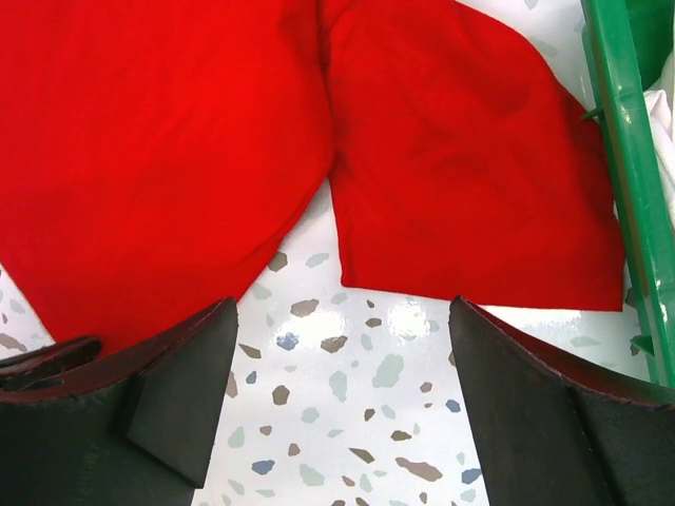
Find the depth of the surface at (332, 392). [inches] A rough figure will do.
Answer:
11 inches
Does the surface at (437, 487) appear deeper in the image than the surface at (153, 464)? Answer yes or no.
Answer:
yes
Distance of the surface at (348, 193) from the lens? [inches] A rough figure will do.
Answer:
10 inches
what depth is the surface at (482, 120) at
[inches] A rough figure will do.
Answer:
9 inches
